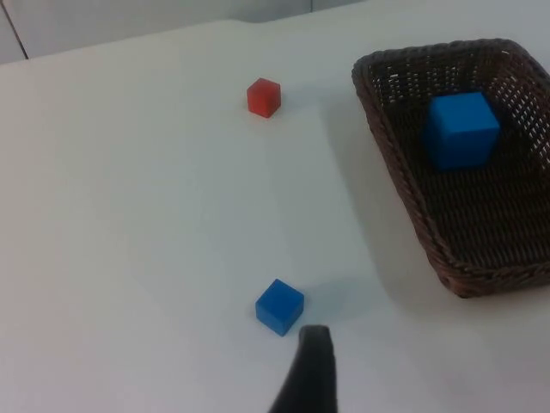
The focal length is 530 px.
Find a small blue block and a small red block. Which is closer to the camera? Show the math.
Small blue block: pixel (279, 305), depth: about 41.7 cm
Small red block: pixel (264, 92), depth: about 58.3 cm
Comparison: 41.7 < 58.3
Answer: small blue block
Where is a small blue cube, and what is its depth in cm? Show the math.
Location: (462, 128)
Edges: (423, 134), (499, 127)
Size in the image = sqrt((499 - 423)^2 + (134 - 127)^2) = 76 px
True size: about 7.4 cm
Depth = focal length * true size / size in the image = 530 * 7.4 / 76 = 51.6 cm
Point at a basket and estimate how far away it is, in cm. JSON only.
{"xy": [482, 218], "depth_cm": 48.3}
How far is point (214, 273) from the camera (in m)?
0.468
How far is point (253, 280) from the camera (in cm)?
46.2
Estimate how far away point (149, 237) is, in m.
0.495
